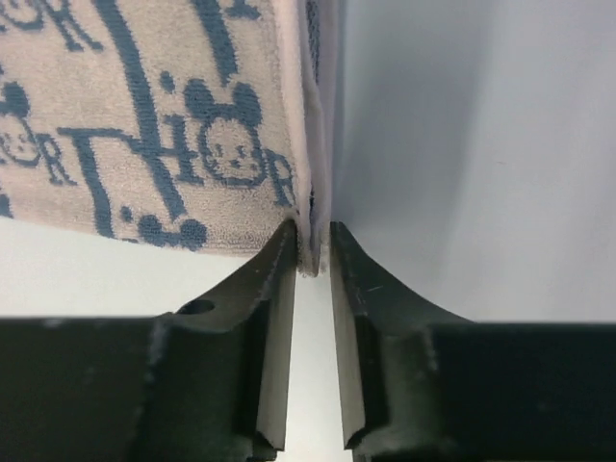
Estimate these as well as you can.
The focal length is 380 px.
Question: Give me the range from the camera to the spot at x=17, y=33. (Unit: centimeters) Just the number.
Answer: 15.9

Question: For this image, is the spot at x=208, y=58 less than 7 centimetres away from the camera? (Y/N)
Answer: N.

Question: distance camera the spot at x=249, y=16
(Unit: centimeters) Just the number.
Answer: 13.4

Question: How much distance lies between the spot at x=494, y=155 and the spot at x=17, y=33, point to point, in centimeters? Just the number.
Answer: 19.5

